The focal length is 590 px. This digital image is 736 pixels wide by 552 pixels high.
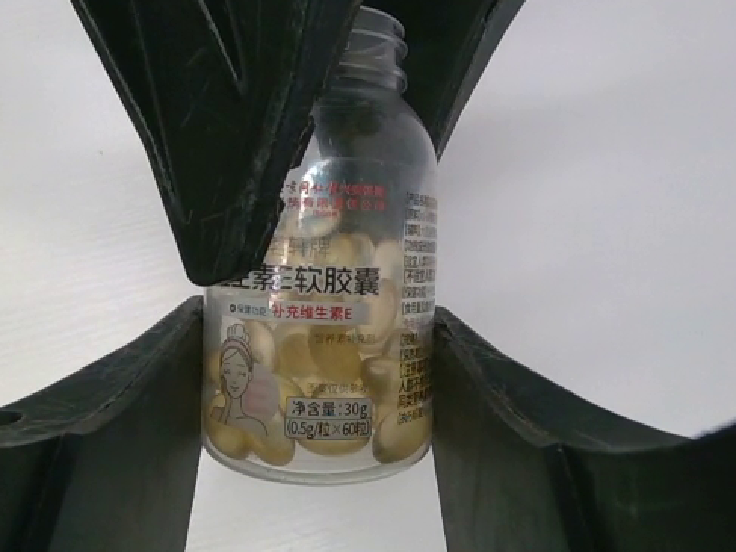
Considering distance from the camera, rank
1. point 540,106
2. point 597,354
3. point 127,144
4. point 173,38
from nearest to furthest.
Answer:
point 173,38
point 127,144
point 597,354
point 540,106

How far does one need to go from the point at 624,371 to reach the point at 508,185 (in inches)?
5.47

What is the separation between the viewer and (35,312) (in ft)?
1.086

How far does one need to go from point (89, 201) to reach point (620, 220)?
0.344 metres

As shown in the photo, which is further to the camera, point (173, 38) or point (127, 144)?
point (127, 144)

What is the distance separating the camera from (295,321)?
0.358ft

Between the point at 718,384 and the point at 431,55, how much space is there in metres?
0.351

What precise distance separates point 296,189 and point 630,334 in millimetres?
339

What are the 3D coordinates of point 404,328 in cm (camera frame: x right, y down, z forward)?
(0.7, 1.0, 11.6)

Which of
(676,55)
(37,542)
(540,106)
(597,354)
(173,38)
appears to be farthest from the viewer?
(676,55)

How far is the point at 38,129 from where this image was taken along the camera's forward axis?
0.350m

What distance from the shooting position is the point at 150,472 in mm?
97

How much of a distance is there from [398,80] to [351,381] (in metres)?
0.063

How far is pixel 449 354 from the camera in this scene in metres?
0.115

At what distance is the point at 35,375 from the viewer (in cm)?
32.5

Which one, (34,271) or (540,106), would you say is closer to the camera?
(34,271)

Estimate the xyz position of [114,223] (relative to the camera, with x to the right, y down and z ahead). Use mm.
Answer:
(-154, -32, 348)

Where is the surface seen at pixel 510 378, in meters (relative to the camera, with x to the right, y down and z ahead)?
(0.022, 0.016, 0.097)

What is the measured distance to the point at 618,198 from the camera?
40.9 centimetres

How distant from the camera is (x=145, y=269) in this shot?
34.7 cm

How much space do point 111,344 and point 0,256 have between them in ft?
0.278

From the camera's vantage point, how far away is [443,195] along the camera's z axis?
38.8 centimetres
